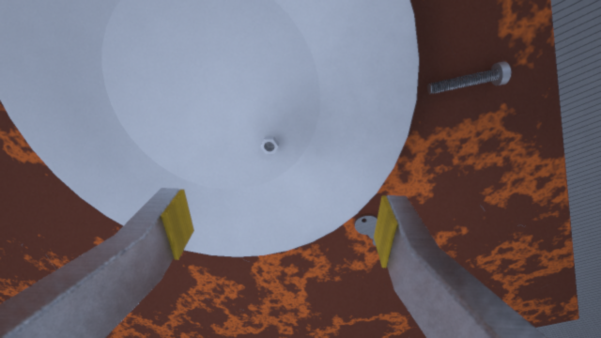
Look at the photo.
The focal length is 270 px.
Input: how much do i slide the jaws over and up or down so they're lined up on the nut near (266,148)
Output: The offset is 1.6 cm to the left and 0.4 cm up.
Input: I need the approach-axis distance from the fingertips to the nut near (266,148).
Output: 5.9 cm along the approach axis.
